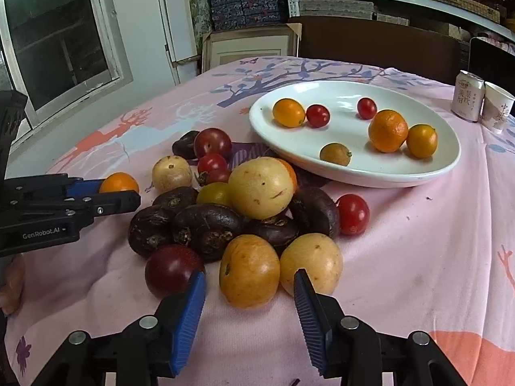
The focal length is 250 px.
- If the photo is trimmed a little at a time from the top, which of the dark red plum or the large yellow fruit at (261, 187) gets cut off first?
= the large yellow fruit
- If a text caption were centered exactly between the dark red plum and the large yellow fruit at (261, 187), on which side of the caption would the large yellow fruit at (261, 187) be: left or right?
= right
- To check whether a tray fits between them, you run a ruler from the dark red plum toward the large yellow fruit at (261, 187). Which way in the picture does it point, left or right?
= right
